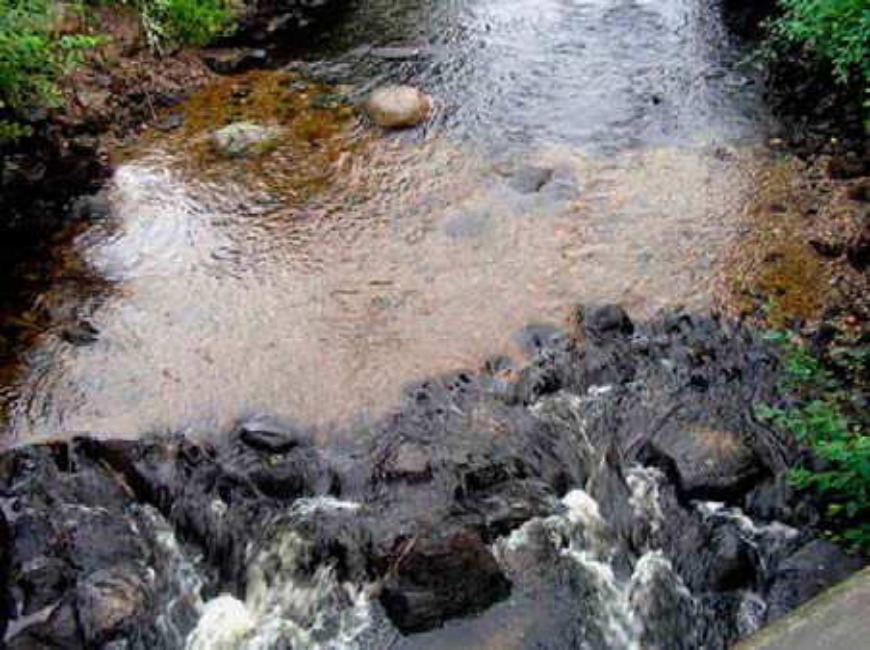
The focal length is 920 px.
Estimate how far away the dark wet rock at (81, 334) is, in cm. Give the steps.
Opposite edges: (60, 339), (97, 328)
True size: about 33.3 cm
Size in pixels = sqrt((97 - 60)^2 + (339 - 328)^2) = 39 px
Depth = focal length * true size / size in pixels = 920 * 33.3 / 39 = 785.5 cm
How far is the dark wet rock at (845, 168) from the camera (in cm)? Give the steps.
Opposite edges: (826, 167), (869, 167)
True size: about 44.1 cm
Size in pixels = 869 - 826 = 43 px
Depth = focal length * true size / size in pixels = 920 * 44.1 / 43 = 943.5 cm
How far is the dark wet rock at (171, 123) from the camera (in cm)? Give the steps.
Opposite edges: (155, 125), (183, 119)
True size: about 33.8 cm
Size in pixels = sqrt((183 - 155)^2 + (125 - 119)^2) = 29 px
Depth = focal length * true size / size in pixels = 920 * 33.8 / 29 = 1072.3 cm
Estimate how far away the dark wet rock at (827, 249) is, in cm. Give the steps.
Opposite edges: (808, 243), (844, 250)
True size: about 33.5 cm
Size in pixels = sqrt((844 - 808)^2 + (250 - 243)^2) = 37 px
Depth = focal length * true size / size in pixels = 920 * 33.5 / 37 = 833.0 cm
